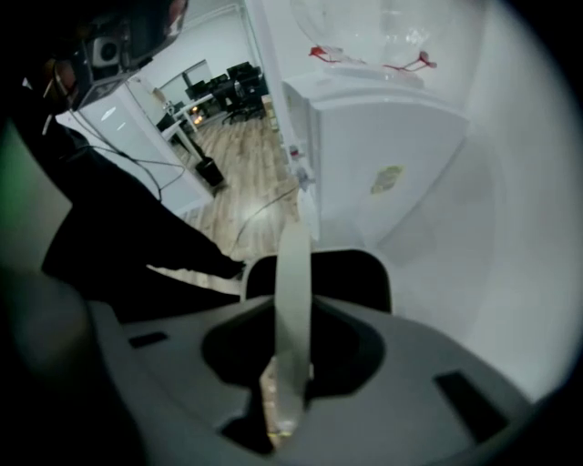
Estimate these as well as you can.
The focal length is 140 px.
Measured from the camera, the closer of the spot at (232, 188) and the spot at (264, 145) is the spot at (232, 188).
The range from the camera to the spot at (247, 116) is 2.17 meters.
Measured from the camera, the spot at (249, 113) is 2.22 meters away.
The spot at (170, 175) lies at roughly 0.88 meters from the camera.
